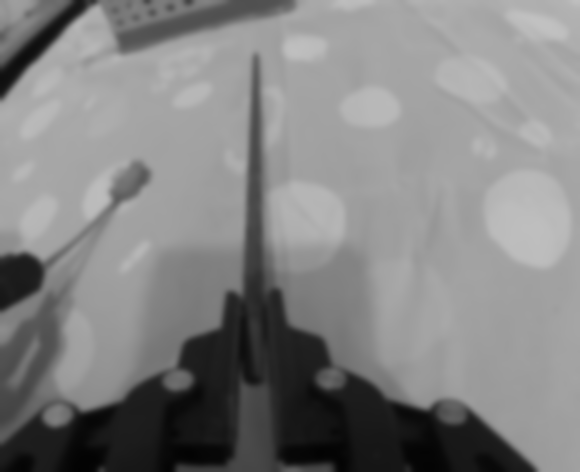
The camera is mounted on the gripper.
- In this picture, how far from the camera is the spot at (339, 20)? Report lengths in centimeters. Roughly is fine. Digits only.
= 28
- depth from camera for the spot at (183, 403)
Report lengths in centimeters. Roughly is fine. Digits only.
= 7
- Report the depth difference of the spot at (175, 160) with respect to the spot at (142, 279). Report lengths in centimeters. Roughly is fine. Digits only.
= 5
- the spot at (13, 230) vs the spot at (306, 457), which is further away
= spot at (13, 230)
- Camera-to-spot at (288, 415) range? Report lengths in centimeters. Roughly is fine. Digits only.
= 7
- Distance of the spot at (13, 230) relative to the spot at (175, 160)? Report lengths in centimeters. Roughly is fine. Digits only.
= 13
